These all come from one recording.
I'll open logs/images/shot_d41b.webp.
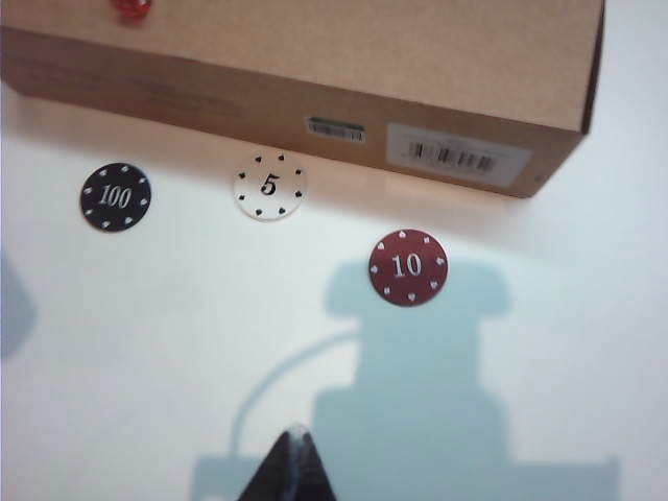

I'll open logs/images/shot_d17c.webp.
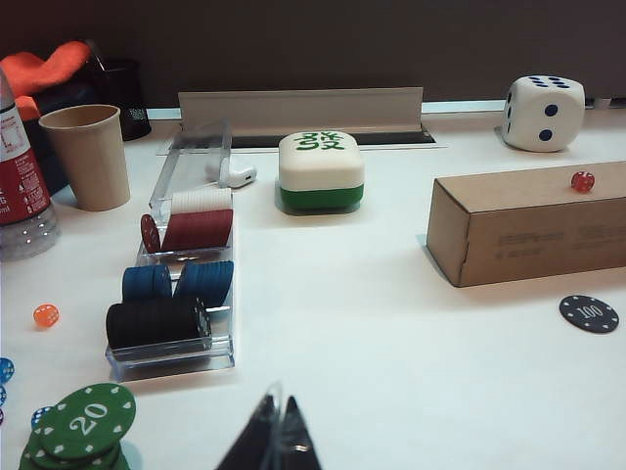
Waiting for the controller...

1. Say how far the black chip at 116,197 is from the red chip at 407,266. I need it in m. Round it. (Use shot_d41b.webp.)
~0.16 metres
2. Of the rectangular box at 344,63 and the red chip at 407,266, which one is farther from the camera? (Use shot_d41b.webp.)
The red chip is more distant.
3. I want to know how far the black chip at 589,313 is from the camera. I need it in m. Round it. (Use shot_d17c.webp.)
0.32 metres from the camera.
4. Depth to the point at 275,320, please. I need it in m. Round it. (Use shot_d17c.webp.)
The depth is 0.33 metres.
